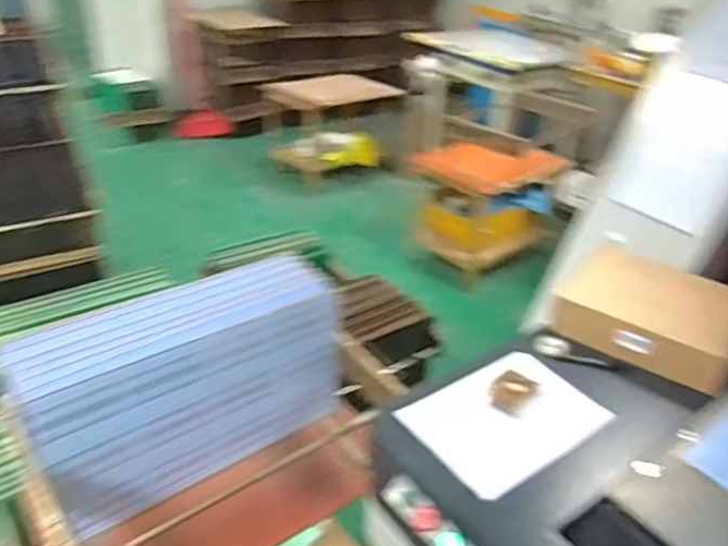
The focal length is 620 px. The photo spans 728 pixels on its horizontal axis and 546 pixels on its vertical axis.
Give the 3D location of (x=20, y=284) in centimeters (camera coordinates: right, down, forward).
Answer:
(-121.0, 4.5, 225.8)

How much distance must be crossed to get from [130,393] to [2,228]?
4.167ft

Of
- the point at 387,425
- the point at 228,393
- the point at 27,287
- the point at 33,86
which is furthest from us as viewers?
the point at 27,287

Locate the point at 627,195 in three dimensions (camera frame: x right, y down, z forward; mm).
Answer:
(610, -179, 1411)

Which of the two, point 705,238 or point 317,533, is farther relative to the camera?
point 317,533

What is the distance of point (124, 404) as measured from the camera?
1154 mm

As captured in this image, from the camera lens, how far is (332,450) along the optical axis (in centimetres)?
128.5

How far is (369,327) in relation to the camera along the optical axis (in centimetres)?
210.1

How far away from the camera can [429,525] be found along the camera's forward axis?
3.079 ft

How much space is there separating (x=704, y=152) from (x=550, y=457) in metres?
0.751

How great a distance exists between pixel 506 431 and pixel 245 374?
0.562 m

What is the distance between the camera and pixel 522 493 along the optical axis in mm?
865

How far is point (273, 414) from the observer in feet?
4.304

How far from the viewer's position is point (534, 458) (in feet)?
3.082

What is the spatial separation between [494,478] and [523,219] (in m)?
2.056

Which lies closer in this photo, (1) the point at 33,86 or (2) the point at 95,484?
(2) the point at 95,484

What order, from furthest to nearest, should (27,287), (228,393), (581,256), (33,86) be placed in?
(27,287) > (33,86) > (581,256) > (228,393)

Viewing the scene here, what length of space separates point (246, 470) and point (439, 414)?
488 mm

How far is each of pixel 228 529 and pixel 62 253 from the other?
153.8 centimetres

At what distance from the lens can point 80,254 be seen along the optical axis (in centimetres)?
237.8

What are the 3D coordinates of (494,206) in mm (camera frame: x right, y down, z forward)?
(589, -299, 2780)

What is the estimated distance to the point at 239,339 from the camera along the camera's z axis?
1271 millimetres

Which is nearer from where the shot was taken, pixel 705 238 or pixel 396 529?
pixel 396 529
